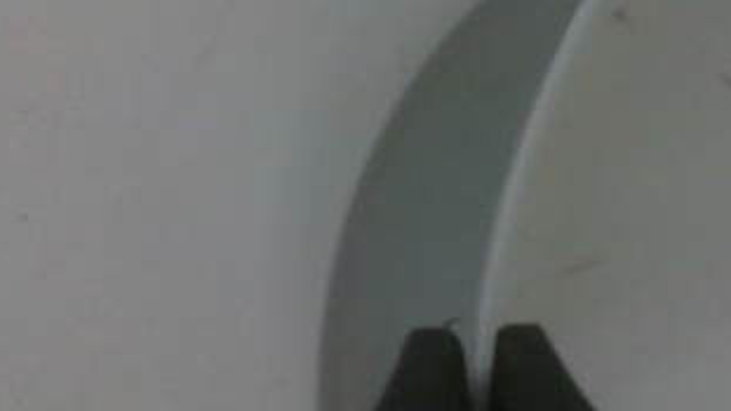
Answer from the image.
If you measured straight from the point at (358, 294) to the grey bowl at (419, 257) with a ruler, what would you get?
13 mm.

Looking at this photo, what's the depth of the point at (48, 24)?
[a] 105 mm [b] 189 mm
[b]

Ranking the point at (104, 71) and the point at (628, 99) by distance from the camera, which comes out farther?
[a] the point at (628, 99) [b] the point at (104, 71)
[b]

